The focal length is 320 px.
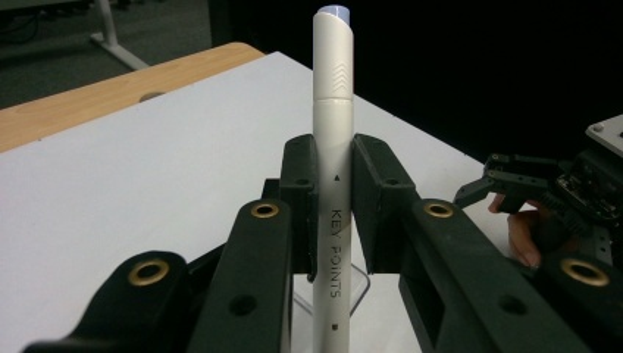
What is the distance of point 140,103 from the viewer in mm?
416

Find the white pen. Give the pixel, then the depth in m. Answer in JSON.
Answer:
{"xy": [332, 183], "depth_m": 0.105}

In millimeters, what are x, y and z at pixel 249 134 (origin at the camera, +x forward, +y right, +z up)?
(422, -83, 56)

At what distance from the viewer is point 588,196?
9.95 inches

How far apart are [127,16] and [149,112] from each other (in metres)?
2.02

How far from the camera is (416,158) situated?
1.502 ft

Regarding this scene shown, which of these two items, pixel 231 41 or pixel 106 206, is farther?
pixel 231 41

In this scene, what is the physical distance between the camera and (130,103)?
440mm

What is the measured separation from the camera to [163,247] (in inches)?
11.39

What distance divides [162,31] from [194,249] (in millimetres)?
2022

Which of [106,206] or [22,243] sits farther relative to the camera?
[106,206]

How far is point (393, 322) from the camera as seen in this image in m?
0.29

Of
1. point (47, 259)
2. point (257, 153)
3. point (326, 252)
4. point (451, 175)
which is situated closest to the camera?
point (326, 252)

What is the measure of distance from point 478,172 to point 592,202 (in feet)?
0.70

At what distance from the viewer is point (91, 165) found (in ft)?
1.10

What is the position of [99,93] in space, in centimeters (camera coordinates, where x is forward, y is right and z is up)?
(44.3, -29.8, 11.7)

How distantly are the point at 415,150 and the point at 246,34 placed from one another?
1.03m

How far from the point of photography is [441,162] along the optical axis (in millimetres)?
462
